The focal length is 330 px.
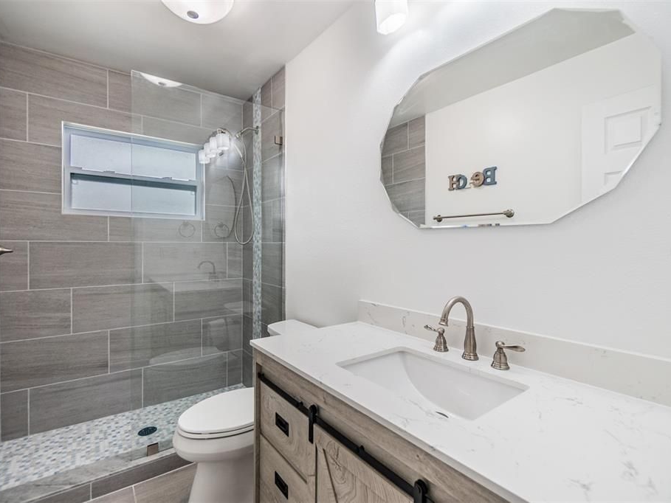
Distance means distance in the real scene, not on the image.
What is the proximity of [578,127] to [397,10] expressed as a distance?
77cm

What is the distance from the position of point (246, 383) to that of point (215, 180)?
132 cm

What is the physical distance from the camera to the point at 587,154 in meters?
0.88

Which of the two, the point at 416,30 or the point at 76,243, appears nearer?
the point at 416,30

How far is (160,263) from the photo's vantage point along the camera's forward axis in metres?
1.91

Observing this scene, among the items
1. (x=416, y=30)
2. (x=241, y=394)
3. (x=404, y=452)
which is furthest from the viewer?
(x=241, y=394)

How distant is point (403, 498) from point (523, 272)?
71 cm

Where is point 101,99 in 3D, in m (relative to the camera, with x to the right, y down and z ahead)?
(-1.62, -1.05, 2.27)

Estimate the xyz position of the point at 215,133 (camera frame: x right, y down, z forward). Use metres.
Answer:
(-0.74, -0.72, 2.01)

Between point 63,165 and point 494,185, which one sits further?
point 63,165

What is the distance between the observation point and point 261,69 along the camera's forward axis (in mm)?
2226

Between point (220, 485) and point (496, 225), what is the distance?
1.58m

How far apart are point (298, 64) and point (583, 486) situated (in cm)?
225

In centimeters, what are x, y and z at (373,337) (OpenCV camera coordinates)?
(15, 34, 130)

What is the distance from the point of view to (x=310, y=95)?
6.38ft

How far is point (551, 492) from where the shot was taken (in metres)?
0.47

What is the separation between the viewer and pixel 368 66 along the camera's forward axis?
154cm

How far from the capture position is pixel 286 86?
218cm

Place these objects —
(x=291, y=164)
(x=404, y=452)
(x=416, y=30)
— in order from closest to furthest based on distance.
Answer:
1. (x=404, y=452)
2. (x=416, y=30)
3. (x=291, y=164)

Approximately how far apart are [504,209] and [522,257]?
0.16 m

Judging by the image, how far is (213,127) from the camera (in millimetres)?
2007

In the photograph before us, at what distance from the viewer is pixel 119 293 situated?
90.9 inches

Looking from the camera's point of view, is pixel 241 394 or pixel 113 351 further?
pixel 113 351
